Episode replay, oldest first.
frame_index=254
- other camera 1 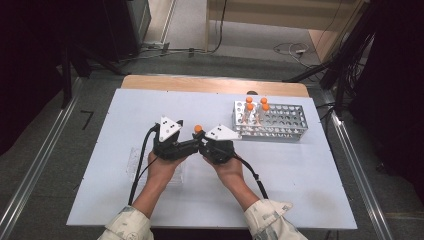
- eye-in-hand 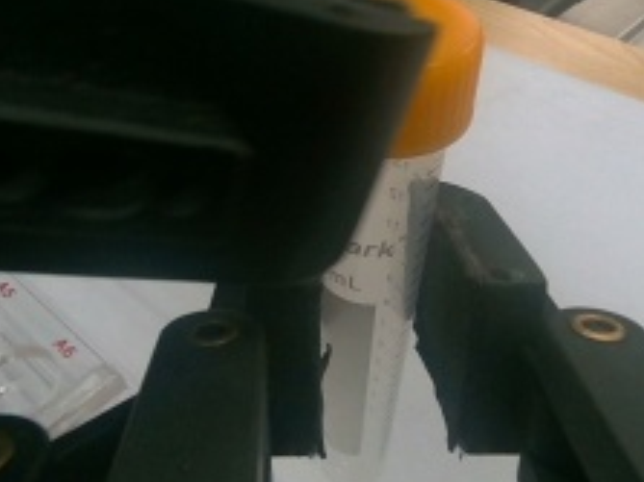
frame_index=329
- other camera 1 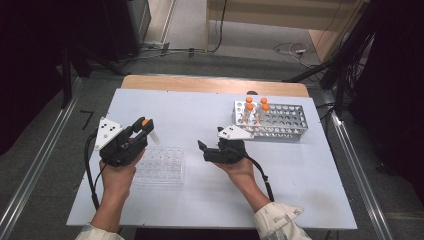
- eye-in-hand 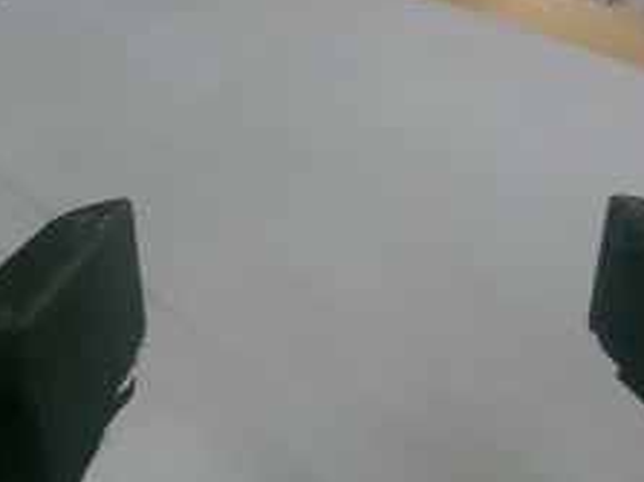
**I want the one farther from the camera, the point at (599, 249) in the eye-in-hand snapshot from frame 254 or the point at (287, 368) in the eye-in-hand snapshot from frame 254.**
the point at (599, 249) in the eye-in-hand snapshot from frame 254

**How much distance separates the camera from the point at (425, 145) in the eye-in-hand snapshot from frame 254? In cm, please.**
approx. 7.9 centimetres

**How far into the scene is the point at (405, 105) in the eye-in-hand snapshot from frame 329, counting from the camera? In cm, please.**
approx. 30.4 centimetres

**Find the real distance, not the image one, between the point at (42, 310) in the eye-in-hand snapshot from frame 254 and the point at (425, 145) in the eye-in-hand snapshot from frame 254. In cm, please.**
approx. 10.2 centimetres

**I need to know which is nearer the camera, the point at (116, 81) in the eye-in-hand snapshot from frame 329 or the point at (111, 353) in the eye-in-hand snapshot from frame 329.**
the point at (111, 353) in the eye-in-hand snapshot from frame 329

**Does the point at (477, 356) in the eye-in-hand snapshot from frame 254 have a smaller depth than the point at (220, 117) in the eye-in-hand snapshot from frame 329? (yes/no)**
yes

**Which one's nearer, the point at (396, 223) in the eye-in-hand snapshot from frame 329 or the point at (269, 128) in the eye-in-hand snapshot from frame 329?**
the point at (396, 223) in the eye-in-hand snapshot from frame 329

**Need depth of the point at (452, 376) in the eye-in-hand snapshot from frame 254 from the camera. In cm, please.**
approx. 9.5 centimetres

